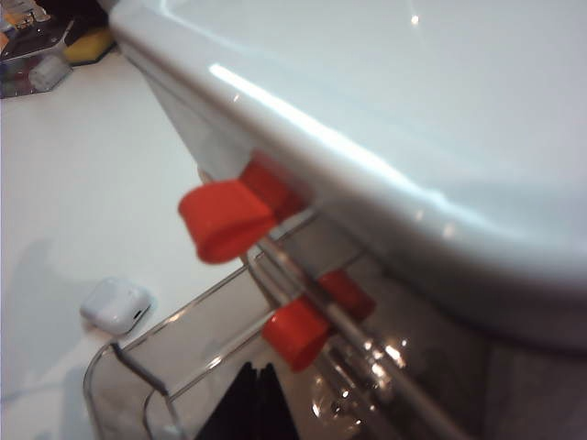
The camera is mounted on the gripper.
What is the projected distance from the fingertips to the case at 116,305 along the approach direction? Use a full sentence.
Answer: The approach-axis offset between the TCP and the case at 116,305 is 19.6 centimeters.
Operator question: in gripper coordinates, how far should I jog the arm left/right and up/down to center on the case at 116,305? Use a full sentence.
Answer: The sideways and vertical offset from the gripper's axis to the case at 116,305 is 14.7 centimeters left and 16.4 centimeters down.
